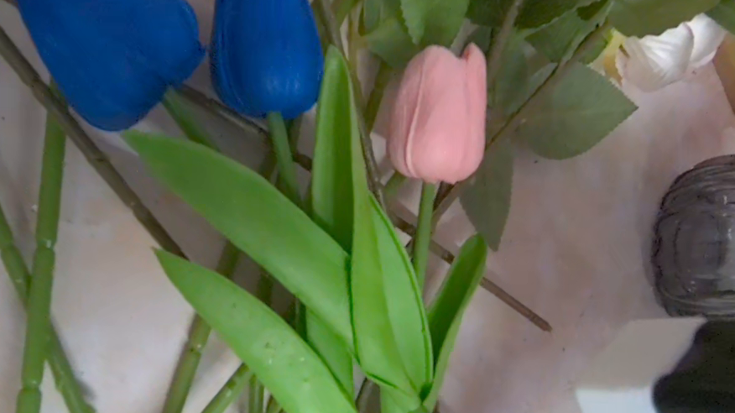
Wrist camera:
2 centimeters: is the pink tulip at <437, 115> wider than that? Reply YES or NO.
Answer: YES
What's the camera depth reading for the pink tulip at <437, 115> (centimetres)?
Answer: 18.3
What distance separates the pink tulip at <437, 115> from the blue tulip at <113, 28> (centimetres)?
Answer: 9.9
